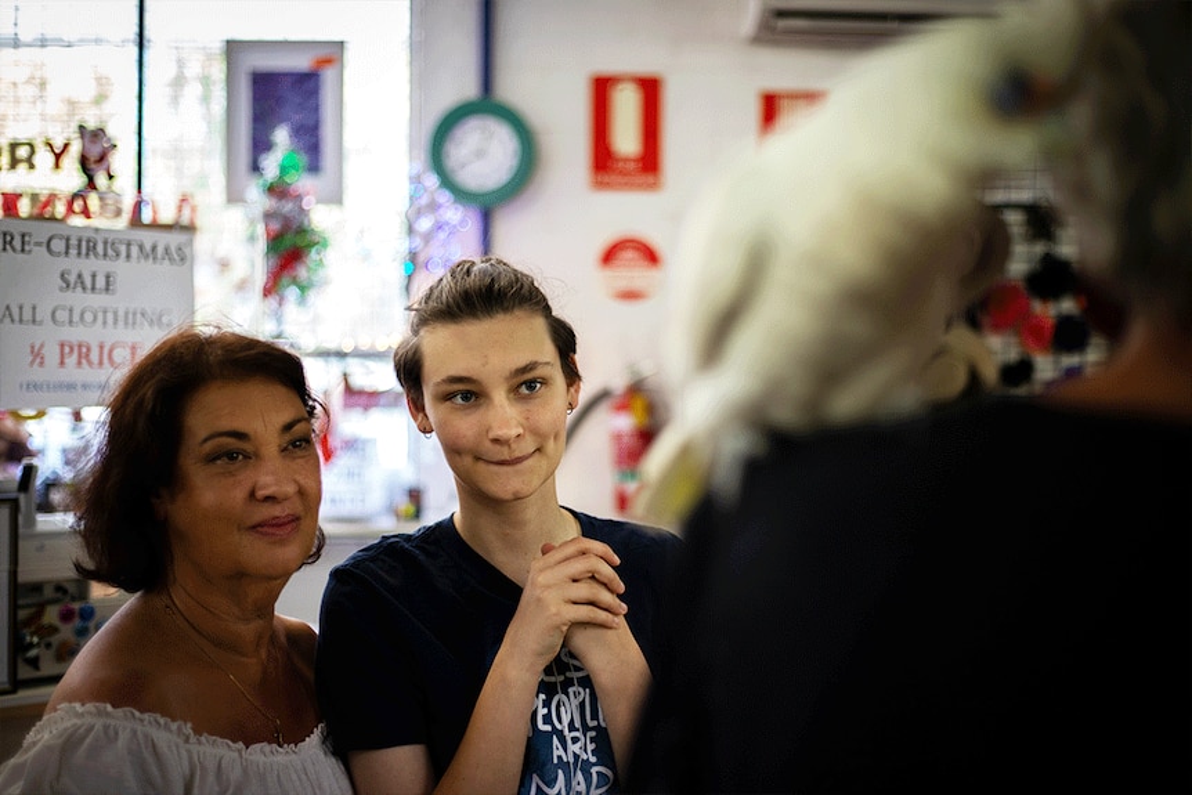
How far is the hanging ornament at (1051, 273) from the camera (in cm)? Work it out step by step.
Edge pixels: (1024, 280), (1077, 280)
Physical span: about 7.1 cm
Span in the image = 1077 - 1024 = 53 px
Focal length: about 1030 px
Distance from the camera = focal length * physical span / span in the image = 1030 * 7.1 / 53 = 138.0 cm
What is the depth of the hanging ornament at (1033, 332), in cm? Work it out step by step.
Edge pixels: (1034, 312), (1034, 353)
Physical span: about 8.2 cm
Span in the image = 353 - 312 = 41 px
Distance from the camera = focal length * physical span / span in the image = 1030 * 8.2 / 41 = 206.0 cm
